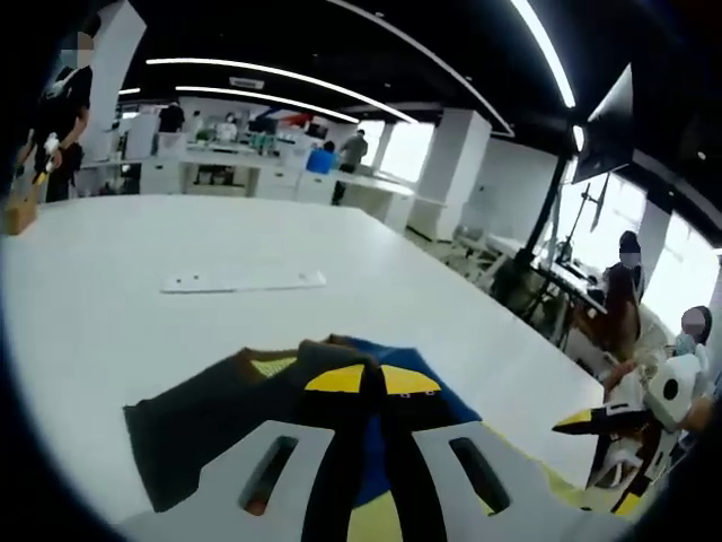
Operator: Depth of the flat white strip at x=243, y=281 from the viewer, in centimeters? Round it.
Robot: 36 cm
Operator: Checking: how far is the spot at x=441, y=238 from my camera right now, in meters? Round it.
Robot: 3.89 m
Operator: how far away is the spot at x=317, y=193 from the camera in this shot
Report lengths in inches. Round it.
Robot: 89 in
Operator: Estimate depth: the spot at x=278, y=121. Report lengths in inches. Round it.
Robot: 193 in
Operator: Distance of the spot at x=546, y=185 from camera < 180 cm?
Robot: no
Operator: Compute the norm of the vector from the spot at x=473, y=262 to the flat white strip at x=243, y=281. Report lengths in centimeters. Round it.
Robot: 288 cm
